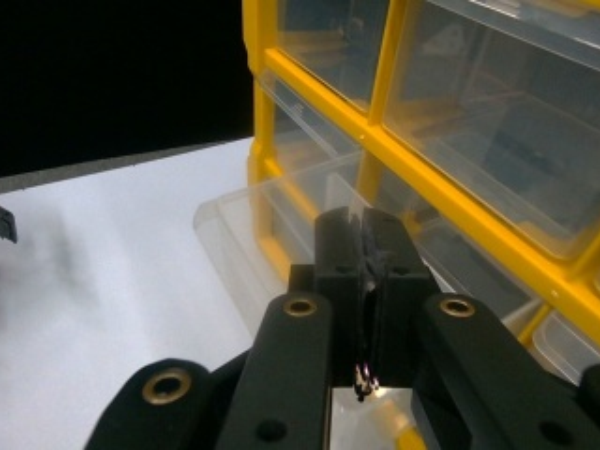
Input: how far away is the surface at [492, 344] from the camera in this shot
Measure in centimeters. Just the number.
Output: 6.1
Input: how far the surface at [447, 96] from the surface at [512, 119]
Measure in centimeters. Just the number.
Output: 3.2
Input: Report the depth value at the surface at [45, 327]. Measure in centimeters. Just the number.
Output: 36.0
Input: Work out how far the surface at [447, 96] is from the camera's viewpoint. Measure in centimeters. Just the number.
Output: 17.5
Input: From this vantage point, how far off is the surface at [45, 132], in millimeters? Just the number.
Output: 918
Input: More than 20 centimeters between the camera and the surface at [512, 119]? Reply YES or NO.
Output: NO.
